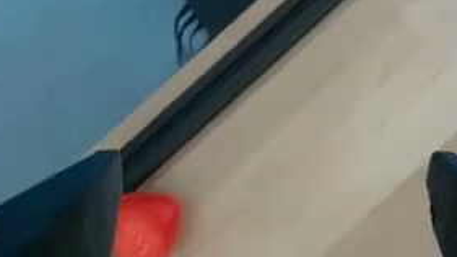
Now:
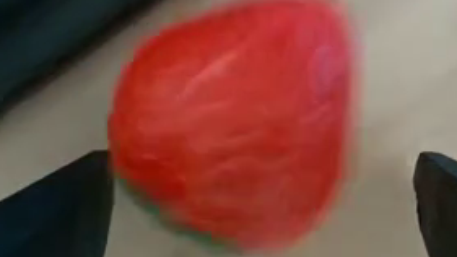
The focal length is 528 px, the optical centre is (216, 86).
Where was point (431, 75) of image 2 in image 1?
[237, 202]
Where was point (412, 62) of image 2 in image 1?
[229, 198]
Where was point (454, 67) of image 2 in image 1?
[247, 198]
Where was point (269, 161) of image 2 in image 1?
[157, 246]
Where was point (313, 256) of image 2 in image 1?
out of view
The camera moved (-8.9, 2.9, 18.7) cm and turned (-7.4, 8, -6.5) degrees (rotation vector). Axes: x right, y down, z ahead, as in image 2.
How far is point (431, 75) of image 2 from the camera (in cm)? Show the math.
In image 1: (237, 202)
Lens distortion: small
Without the rotation = (237, 202) rotated by (7.4, -8, 6.5) degrees = (154, 130)
Disparity in x = 154 - 431 = -277 px
Pixels from centre = 154 - 216 = -62 px
Depth = (focal length * move right - pixels from centre * move ahead) / disparity = (528 * (-8.9) - (-62) * 18.7) / (-277) = (-4699.2 - (-1159.4)) / (-277) = -3539.8 / (-277) = 12.8 cm
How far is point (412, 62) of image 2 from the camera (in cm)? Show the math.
In image 1: (229, 198)
Lens distortion: small
Without the rotation = (229, 198) rotated by (7.4, -8, 6.5) degrees = (147, 125)
Disparity in x = 147 - 412 = -265 px
Pixels from centre = 147 - 216 = -69 px
Depth = (focal length * move right - pixels from centre * move ahead) / disparity = (528 * (-8.9) - (-69) * 18.7) / (-265) = (-4699.2 - (-1290.3)) / (-265) = -3408.9 / (-265) = 12.9 cm
